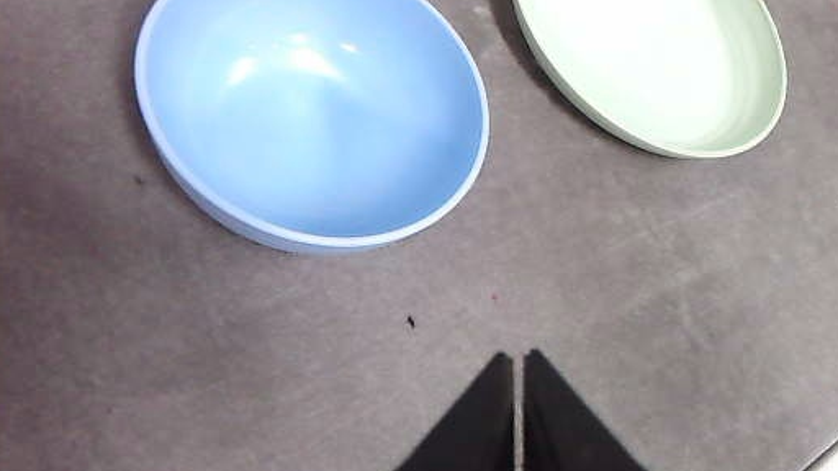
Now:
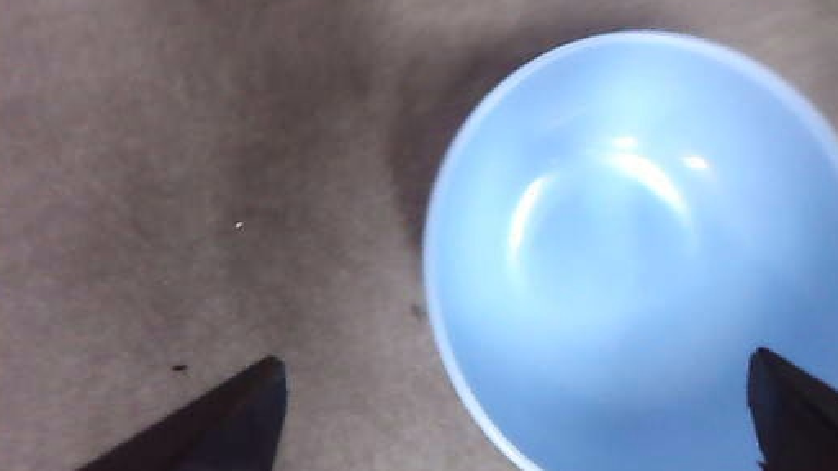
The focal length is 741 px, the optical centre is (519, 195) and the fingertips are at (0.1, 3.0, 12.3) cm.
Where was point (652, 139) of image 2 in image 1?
[321, 33]
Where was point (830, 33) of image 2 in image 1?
[462, 6]
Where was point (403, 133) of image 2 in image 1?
[122, 51]
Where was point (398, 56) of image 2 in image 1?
[117, 0]
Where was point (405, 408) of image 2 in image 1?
[132, 253]
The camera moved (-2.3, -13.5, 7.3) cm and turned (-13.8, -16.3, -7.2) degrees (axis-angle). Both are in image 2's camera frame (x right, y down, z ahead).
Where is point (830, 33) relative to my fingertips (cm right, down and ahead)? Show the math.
In image 1: (462, 6)
Lens distortion: small
Without the rotation = (462, 6) rotated by (13.8, 16.3, 7.2) degrees = (721, -202)
Shift in y = -202 − 33 = -235 px
Pixels from centre = -202 − 195 = -397 px
Depth = (focal length × move down − pixels from centre × move ahead) / shift = (741 × (-13.5) − (-397) × 7.3) / (-235) = (-10003.5 − (-2898.1)) / (-235) = -7105.4 / (-235) = 30.2 cm
Right of the camera = (x − centre x) × depth / focal length = (830 − 519) × 30.2 / 741 = 12.7 cm
Down from the camera = (y − centre y) × depth / focal length = (33 − 195) × 30.2 / 741 = -6.6 cm
From the fingertips = (right, down, depth) − fingertips = (12.7, -6.6, 30.2) − (0.1, 3.0, 12.3) = (12.6, -9.6, 17.9) cm
Is that point where the fingertips would close? no
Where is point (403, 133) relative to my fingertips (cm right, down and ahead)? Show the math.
In image 1: (122, 51)
Lens distortion: small
Without the rotation = (122, 51) rotated by (13.8, 16.3, 7.2) degrees = (374, -159)
Shift in y = -159 − 133 = -292 px
Pixels from centre = -159 − 195 = -354 px
Depth = (focal length × move down − pixels from centre × move ahead) / shift = (741 × (-13.5) − (-354) × 7.3) / (-292) = (-10003.5 − (-2584.2)) / (-292) = -7419.3 / (-292) = 25.4 cm
Right of the camera = (x − centre x) × depth / focal length = (403 − 519) × 25.4 / 741 = -4.0 cm
Down from the camera = (y − centre y) × depth / focal length = (133 − 195) × 25.4 / 741 = -2.1 cm
From the fingertips = (right, down, depth) − fingertips = (-4.0, -2.1, 25.4) − (0.1, 3.0, 12.3) = (-4.1, -5.1, 13.1) cm
Is that point where the fingertips would close? no
